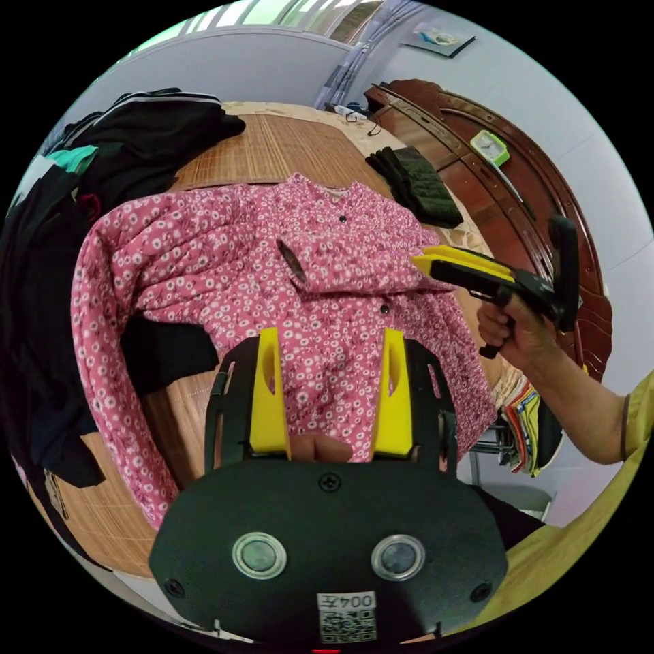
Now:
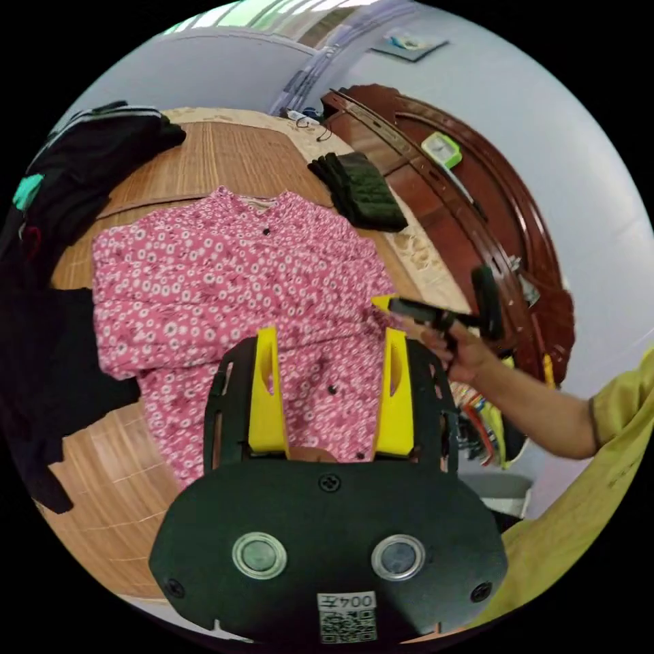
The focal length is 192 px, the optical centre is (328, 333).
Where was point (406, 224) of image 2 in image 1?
[461, 220]
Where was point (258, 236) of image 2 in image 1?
[336, 222]
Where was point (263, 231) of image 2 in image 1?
[340, 218]
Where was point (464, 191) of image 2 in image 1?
[514, 190]
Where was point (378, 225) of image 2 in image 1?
[436, 219]
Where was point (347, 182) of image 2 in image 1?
[406, 176]
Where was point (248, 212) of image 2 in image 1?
[325, 199]
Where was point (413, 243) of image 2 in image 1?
[468, 240]
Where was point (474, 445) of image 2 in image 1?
[509, 449]
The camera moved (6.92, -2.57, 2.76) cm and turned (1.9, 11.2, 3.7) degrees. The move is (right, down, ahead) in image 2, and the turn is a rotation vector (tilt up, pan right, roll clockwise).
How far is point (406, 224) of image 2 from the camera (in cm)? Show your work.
Match in image 1: (461, 220)
Lens distortion: too large to triangulate
Estimated depth ≈ 67.5 cm
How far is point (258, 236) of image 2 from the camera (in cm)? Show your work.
Match in image 1: (336, 222)
Lens distortion: too large to triangulate
Estimated depth ≈ 34.7 cm
